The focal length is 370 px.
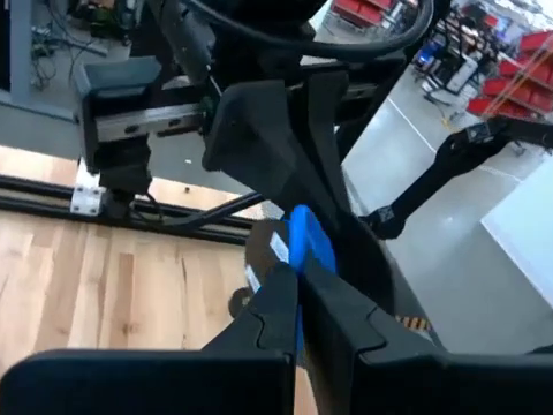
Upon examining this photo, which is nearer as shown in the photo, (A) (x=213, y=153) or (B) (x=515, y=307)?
(A) (x=213, y=153)

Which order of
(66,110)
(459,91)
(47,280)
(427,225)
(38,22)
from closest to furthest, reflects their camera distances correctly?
(47,280)
(38,22)
(66,110)
(427,225)
(459,91)

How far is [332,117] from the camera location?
0.650ft

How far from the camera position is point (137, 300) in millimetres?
642

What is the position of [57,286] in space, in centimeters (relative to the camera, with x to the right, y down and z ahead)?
(-36.1, 13.0, 59.3)

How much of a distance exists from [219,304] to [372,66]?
1.919 ft

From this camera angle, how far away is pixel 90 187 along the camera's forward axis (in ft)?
2.441

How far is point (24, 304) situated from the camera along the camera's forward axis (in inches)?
21.63

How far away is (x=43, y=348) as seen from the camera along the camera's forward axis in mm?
519

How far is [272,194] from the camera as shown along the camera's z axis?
18.9 cm

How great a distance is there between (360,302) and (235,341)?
2.9 centimetres

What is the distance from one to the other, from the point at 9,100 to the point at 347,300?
248.5cm

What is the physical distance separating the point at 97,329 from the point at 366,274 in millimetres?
549

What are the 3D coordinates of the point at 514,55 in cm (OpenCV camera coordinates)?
(305.3, -194.7, 491.0)

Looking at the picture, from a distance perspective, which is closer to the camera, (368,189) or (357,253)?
(357,253)

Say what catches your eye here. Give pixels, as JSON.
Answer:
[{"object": "blue cable", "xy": [305, 244]}]

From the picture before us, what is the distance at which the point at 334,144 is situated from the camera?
19.2 cm

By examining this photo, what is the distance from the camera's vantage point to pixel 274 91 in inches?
7.02
